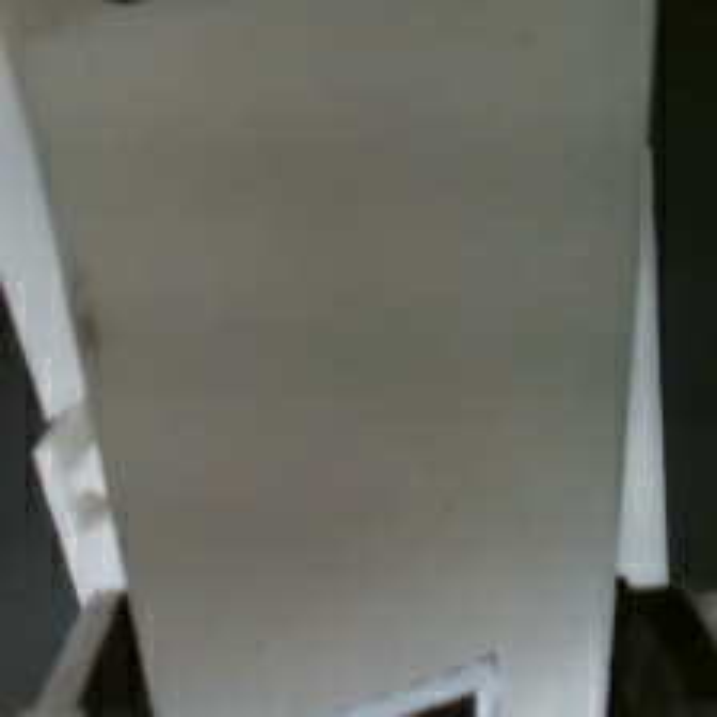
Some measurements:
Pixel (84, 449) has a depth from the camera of 0.10 metres.
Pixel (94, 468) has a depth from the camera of 0.11 metres.
